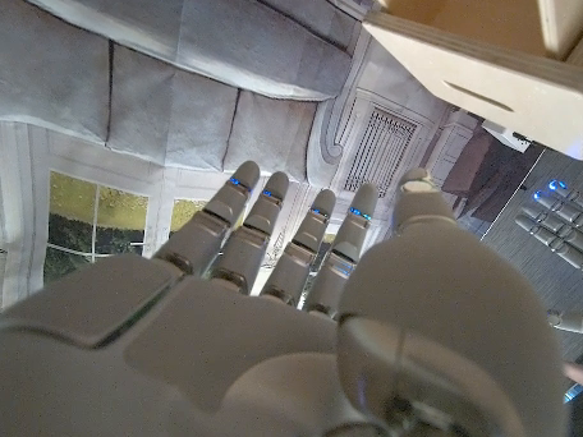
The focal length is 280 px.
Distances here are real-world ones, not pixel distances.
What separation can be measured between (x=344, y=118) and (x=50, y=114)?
505mm

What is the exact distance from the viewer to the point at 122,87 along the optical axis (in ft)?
1.565

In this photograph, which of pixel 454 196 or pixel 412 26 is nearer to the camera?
pixel 412 26

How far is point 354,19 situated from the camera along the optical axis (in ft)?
1.773

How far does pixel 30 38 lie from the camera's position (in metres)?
0.435

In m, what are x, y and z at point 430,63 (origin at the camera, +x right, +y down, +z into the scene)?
(0.104, -0.107, 0.208)

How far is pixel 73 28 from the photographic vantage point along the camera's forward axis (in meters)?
0.441

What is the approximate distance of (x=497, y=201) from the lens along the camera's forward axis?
96.6 cm

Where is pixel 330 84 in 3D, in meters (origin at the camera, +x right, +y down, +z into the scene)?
(0.080, -0.245, 0.573)

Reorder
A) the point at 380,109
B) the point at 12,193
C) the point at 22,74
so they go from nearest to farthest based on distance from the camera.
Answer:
the point at 22,74
the point at 12,193
the point at 380,109

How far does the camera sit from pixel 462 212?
924mm

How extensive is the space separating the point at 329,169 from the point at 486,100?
45.8 cm

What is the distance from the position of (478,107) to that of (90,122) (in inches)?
21.63

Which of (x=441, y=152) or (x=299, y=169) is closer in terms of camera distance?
(x=299, y=169)

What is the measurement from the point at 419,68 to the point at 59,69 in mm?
503

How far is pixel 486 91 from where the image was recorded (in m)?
0.191

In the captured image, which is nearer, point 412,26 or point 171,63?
point 412,26

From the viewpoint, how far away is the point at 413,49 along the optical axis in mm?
197

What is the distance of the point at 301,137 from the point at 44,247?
0.510 m

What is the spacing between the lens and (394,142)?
694 millimetres

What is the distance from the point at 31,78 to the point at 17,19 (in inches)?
2.61

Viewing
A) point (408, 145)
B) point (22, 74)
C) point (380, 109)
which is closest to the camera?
point (22, 74)

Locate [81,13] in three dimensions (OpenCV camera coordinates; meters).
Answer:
(-0.284, -0.259, 0.432)
